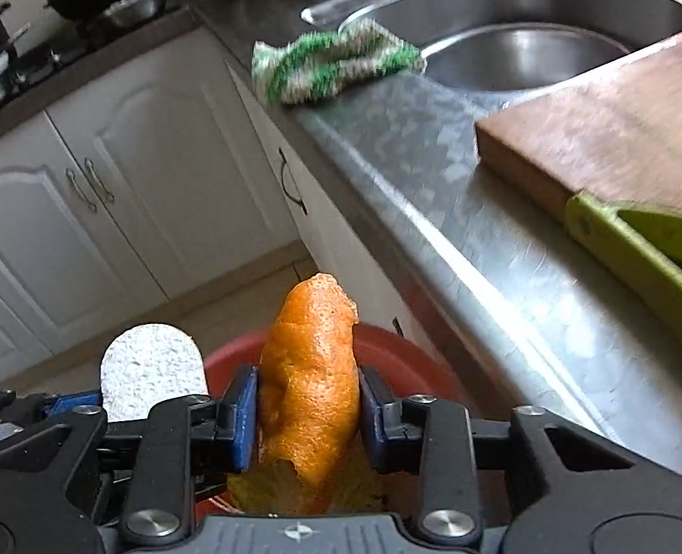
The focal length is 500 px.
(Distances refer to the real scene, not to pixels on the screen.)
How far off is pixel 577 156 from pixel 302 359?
0.14 m

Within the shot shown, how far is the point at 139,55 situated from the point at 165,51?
0.05m

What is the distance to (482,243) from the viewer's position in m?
0.20

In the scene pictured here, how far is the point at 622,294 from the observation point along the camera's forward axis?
0.527 feet

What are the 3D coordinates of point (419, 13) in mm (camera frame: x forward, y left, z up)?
(564, -102, 326)

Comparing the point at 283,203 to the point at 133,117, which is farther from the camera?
the point at 283,203

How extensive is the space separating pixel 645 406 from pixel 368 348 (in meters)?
0.18

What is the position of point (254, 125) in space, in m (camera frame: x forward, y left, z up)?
(1.066, 0.189, 0.334)

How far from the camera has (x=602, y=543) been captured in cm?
4.9

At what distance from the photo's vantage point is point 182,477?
0.07 metres

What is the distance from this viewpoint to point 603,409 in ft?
0.45

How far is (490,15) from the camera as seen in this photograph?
0.58 meters

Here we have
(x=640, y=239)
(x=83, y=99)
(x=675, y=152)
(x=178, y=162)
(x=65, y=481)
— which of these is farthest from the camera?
(x=178, y=162)

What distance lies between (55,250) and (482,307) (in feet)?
3.85

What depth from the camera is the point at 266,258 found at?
1311 millimetres

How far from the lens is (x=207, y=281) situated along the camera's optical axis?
1.30 metres

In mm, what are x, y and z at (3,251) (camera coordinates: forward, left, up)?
(1027, 817, 54)

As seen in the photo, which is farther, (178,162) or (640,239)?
(178,162)

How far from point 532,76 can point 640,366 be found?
1.562ft

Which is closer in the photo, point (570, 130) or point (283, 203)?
point (570, 130)

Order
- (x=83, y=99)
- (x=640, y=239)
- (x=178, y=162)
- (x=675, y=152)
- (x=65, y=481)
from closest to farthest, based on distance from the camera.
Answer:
(x=65, y=481) → (x=640, y=239) → (x=675, y=152) → (x=83, y=99) → (x=178, y=162)

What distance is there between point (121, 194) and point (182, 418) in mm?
1112

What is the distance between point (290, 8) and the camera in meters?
0.58
